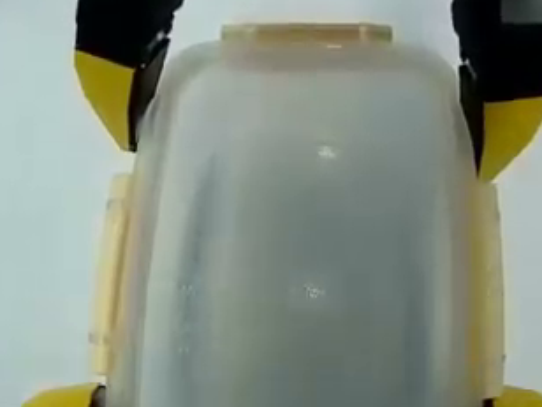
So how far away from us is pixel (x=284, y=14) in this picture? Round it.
0.23 meters
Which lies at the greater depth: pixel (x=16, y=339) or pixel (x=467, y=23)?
Pixel (x=16, y=339)
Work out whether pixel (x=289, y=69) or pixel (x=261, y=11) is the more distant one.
Pixel (x=261, y=11)
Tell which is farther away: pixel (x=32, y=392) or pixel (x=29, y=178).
Pixel (x=29, y=178)
